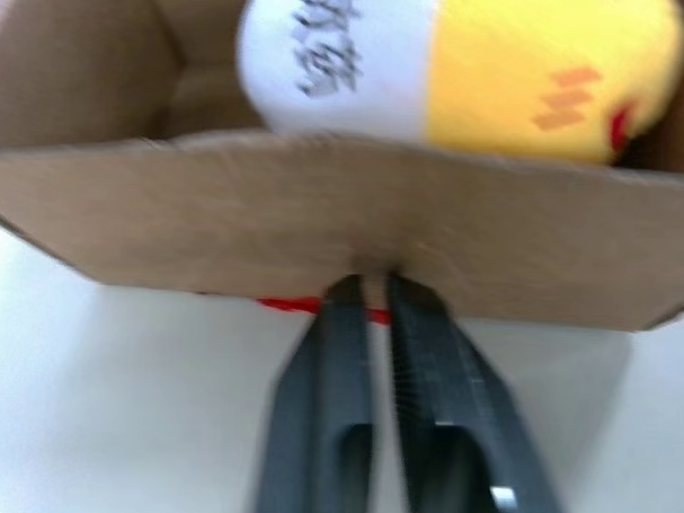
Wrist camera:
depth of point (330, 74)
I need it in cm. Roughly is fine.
~9 cm.
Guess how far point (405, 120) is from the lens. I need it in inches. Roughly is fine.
~4 in.
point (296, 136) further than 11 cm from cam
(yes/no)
No.
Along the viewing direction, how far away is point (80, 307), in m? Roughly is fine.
~0.13 m.
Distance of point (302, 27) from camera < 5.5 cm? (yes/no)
No.
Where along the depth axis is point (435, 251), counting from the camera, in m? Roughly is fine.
~0.09 m.
